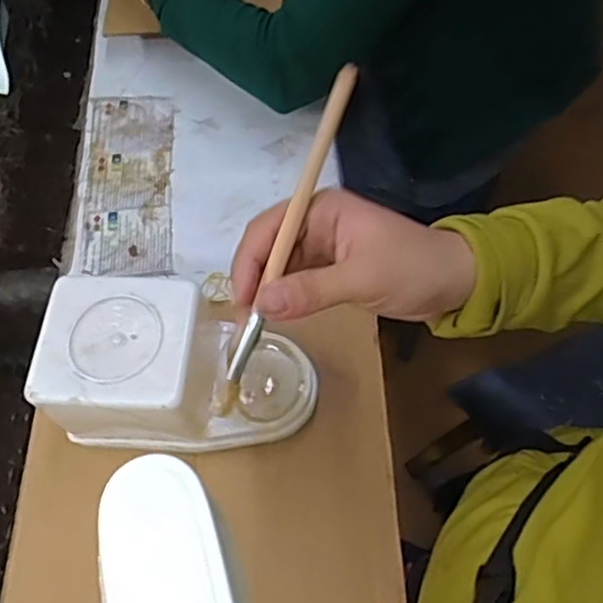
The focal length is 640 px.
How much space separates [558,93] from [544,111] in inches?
1.25

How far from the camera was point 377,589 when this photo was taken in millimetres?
474

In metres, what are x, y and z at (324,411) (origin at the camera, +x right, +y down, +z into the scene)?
(0.018, 0.087, 0.529)

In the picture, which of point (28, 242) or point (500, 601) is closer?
point (500, 601)

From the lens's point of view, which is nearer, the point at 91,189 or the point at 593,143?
the point at 91,189

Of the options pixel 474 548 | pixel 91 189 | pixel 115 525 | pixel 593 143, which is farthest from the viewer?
pixel 593 143

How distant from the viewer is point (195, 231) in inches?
24.15

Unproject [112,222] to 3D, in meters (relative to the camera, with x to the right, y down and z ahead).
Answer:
(-0.183, -0.077, 0.613)

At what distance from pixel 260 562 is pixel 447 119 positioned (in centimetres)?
55.2

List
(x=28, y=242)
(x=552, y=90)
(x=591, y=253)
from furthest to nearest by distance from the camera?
(x=28, y=242) → (x=552, y=90) → (x=591, y=253)

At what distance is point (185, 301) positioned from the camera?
0.457 m

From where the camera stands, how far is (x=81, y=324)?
0.456 m

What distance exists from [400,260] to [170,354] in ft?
0.655

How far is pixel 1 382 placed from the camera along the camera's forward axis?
76.0cm

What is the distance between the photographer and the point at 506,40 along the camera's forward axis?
66.8cm

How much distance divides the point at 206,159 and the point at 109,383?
0.976ft

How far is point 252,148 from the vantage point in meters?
0.661

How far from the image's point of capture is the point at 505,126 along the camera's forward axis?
31.20 inches

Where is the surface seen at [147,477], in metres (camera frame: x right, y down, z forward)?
(-0.070, 0.079, 0.294)

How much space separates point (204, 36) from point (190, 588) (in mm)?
491

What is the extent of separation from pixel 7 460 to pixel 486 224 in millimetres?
624

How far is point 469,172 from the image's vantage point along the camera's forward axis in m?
0.859
